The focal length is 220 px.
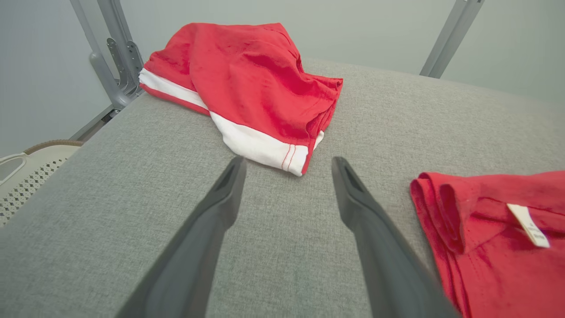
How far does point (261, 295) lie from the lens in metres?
0.139

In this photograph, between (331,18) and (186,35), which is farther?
(331,18)

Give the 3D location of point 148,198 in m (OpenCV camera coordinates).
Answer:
(-0.112, 0.039, 0.179)

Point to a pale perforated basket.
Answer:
[22, 176]

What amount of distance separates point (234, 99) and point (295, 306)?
0.201 m

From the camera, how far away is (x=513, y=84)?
0.652 meters

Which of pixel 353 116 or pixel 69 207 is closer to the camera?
pixel 69 207

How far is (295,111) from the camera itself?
22.8cm

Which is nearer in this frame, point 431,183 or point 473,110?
point 431,183

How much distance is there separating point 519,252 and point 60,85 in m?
0.895

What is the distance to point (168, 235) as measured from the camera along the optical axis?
160 millimetres

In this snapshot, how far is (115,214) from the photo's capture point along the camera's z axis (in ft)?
0.555

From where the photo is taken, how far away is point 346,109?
0.272m

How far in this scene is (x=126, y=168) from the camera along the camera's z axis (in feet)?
0.661

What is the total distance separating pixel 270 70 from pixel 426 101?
0.735 ft

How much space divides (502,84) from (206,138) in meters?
0.920

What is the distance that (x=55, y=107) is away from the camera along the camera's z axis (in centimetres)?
54.0

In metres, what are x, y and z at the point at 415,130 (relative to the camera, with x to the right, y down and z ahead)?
(0.156, -0.025, 0.251)
